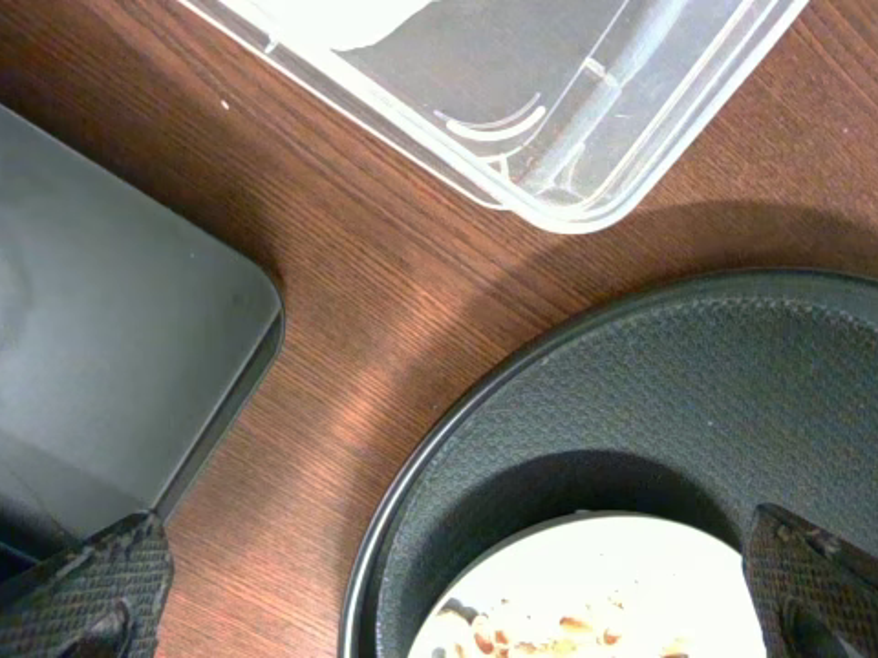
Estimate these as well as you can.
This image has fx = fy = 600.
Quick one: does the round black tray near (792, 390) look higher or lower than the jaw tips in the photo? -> Higher.
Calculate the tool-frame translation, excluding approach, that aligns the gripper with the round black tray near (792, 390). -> Right by 15.4 cm, then down by 7.4 cm.
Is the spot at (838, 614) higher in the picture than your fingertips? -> No.
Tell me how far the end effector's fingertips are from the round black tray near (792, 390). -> 23.7 cm.
